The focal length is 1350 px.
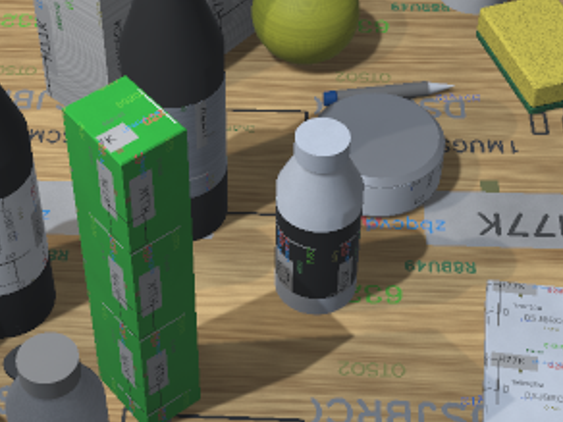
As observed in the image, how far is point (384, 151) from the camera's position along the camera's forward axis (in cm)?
84.6

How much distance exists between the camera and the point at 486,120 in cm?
91.7

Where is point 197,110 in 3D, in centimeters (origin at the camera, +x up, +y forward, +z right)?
(5.7, 76.1, -4.7)

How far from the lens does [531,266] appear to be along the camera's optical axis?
0.83m

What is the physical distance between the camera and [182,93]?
0.75 m

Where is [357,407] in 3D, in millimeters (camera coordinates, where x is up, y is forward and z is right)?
(-109, 759, 42)

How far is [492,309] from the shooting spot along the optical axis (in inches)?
31.34

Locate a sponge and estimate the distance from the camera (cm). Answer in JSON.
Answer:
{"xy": [542, 52], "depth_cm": 92.5}

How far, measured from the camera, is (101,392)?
662 mm

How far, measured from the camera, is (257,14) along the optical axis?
924 millimetres

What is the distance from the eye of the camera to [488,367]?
0.77m
